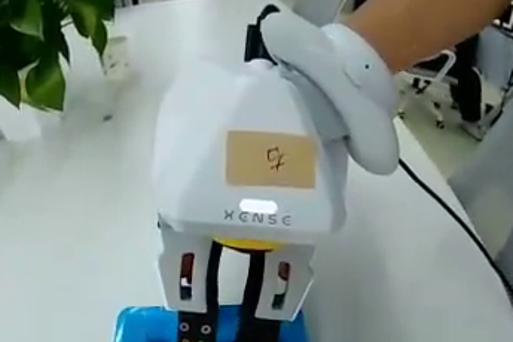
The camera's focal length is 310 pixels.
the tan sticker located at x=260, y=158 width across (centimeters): 1.5
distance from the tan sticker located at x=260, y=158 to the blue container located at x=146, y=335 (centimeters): 17.7
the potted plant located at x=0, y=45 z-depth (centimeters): 27.0
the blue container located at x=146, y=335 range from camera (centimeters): 21.2
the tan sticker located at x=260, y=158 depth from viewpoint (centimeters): 8.7
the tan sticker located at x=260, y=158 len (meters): 0.025
